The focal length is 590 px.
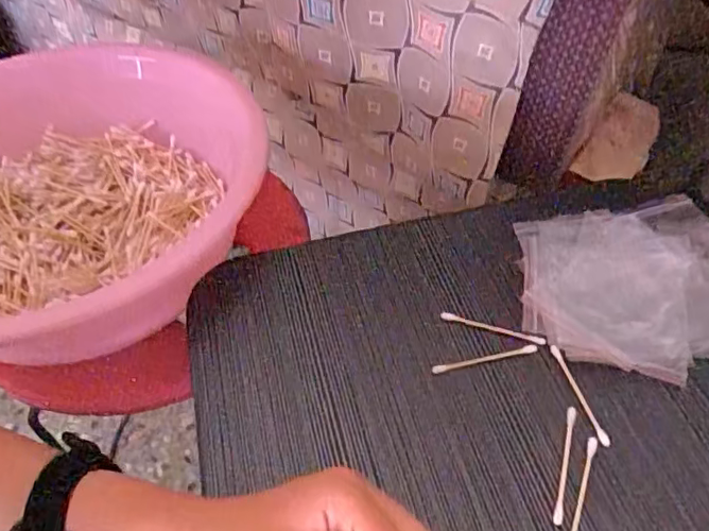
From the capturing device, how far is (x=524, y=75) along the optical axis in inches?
20.89

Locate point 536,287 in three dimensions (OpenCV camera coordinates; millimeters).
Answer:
(126, 15, 411)

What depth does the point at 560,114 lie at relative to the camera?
548 millimetres

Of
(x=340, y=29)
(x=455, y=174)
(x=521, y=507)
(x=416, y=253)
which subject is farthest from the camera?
(x=455, y=174)

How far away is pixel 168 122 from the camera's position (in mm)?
610

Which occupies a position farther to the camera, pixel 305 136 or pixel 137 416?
pixel 305 136

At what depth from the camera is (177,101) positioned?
23.11 inches

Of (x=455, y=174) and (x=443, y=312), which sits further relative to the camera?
(x=455, y=174)

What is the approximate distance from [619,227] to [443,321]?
0.157m

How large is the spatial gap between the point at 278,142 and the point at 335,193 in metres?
0.107

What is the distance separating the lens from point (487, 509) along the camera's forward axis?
325 mm

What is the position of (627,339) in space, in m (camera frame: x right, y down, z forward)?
(0.178, 0.048, 0.386)

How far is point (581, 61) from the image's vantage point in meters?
0.505

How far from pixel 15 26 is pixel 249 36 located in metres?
0.518

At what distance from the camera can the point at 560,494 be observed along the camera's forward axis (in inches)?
12.90

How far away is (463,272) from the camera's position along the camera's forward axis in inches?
16.98

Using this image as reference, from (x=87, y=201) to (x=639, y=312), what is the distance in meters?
0.460

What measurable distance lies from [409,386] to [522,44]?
316mm

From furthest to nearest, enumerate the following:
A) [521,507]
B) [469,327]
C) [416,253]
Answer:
[416,253]
[469,327]
[521,507]

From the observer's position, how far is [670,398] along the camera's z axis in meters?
0.363

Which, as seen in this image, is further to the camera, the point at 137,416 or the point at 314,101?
the point at 314,101

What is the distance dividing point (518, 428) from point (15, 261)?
0.405m

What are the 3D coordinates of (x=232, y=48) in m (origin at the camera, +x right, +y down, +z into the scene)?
(-0.149, -0.266, 0.728)
